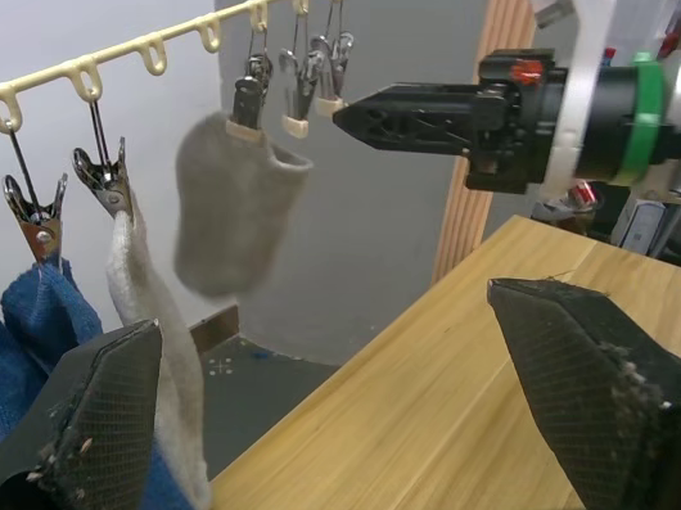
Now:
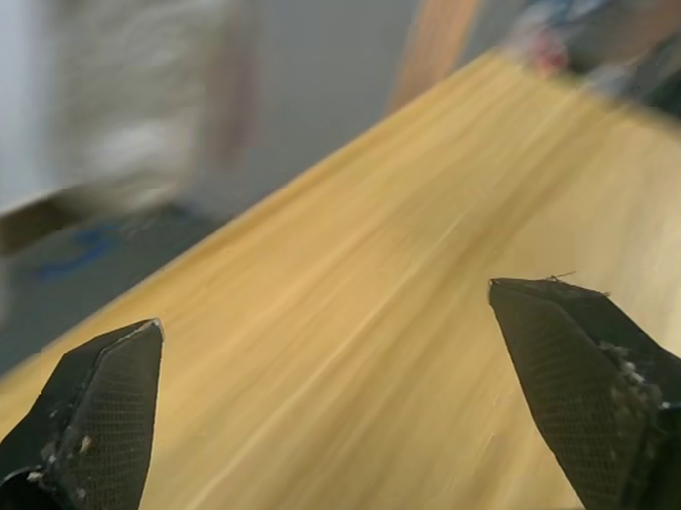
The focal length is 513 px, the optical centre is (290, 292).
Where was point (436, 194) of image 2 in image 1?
[459, 358]
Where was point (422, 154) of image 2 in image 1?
[445, 326]
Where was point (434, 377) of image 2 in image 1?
[472, 509]
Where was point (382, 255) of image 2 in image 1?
[421, 412]
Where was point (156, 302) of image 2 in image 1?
[258, 464]
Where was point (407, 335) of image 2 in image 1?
[447, 477]
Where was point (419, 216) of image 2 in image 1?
[448, 377]
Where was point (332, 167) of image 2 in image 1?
[376, 345]
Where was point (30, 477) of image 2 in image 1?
on the gripper
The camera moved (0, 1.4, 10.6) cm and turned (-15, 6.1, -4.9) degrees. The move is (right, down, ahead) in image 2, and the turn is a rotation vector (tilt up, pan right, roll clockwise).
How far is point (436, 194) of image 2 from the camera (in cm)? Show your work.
In image 1: (459, 358)
Lens distortion: small
Without the rotation = (459, 358) rotated by (15, -6.1, 4.9) degrees = (399, 235)
Parallax in y = 235 - 194 = 41 px
Pixels from centre = 235 - 292 = -57 px
Depth = (focal length * move down - pixels from centre * move ahead) / parallax = (513 * 1.4 - (-57) * 10.6) / 41 = (718.2 - (-604.2)) / 41 = 1322.4 / 41 = 32.3 cm
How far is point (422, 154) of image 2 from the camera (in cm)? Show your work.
In image 1: (445, 326)
Lens distortion: small
Without the rotation = (445, 326) rotated by (15, -6.1, 4.9) degrees = (391, 202)
Parallax in y = 202 - 154 = 48 px
Pixels from centre = 202 - 292 = -90 px
Depth = (focal length * move down - pixels from centre * move ahead) / parallax = (513 * 1.4 - (-90) * 10.6) / 48 = (718.2 - (-954)) / 48 = 1672.2 / 48 = 34.8 cm
